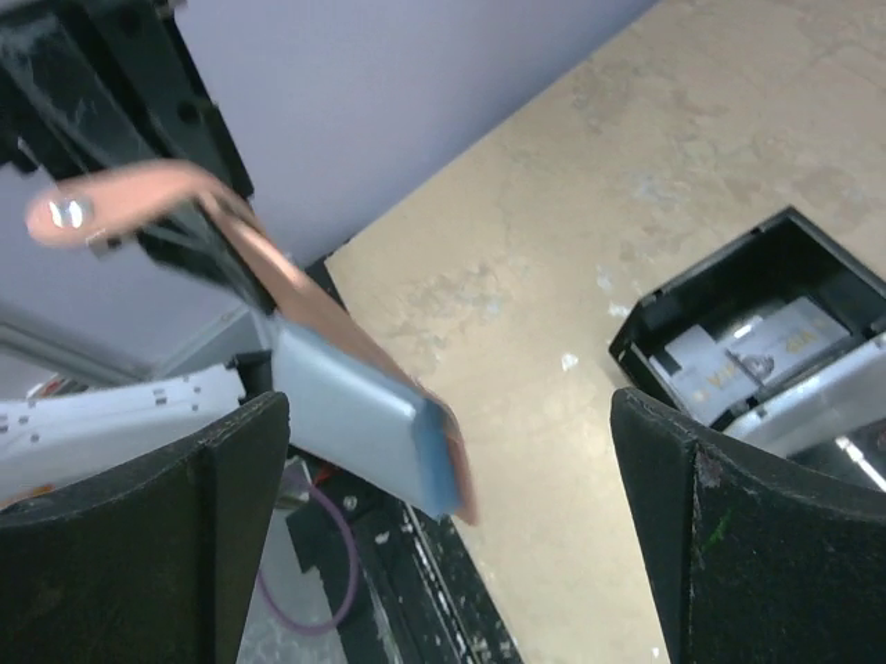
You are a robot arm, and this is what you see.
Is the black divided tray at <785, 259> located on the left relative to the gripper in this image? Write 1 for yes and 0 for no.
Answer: 0
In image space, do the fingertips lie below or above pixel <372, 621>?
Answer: above
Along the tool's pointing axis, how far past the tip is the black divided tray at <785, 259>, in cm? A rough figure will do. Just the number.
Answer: 26
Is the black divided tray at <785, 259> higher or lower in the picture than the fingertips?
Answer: higher
